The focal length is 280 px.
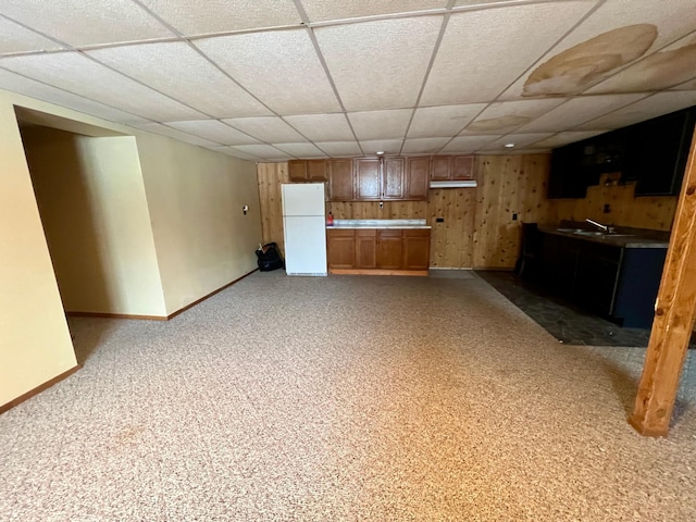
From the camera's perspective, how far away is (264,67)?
5.74 feet

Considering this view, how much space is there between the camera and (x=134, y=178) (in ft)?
10.1

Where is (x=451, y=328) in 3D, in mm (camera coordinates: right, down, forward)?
(1142, 747, 3047)

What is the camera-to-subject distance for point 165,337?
2.97 m

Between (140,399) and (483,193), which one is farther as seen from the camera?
(483,193)

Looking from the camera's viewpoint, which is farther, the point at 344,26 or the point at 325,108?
the point at 325,108

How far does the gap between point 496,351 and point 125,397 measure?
308 centimetres

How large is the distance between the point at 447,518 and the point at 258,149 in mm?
4624

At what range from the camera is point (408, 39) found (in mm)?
1479

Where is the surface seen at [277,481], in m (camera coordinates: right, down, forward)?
(-0.36, 1.13, 1.42)

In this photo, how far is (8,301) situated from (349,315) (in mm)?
2883

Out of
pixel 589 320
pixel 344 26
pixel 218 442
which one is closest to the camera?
pixel 344 26

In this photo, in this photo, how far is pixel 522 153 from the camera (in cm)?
501

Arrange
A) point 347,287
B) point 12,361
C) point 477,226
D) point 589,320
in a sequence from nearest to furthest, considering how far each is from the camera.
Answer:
point 12,361, point 589,320, point 347,287, point 477,226

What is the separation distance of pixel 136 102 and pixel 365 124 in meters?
2.10

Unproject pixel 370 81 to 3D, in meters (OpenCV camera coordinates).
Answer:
(0.16, -1.27, 1.96)

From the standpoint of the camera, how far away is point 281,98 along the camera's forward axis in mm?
2252

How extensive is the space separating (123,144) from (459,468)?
4.15 meters

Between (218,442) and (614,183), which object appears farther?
(614,183)

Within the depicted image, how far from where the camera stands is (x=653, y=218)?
10.6 ft

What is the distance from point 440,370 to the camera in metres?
2.32

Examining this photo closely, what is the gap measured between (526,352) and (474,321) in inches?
28.1

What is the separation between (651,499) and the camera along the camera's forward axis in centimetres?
130
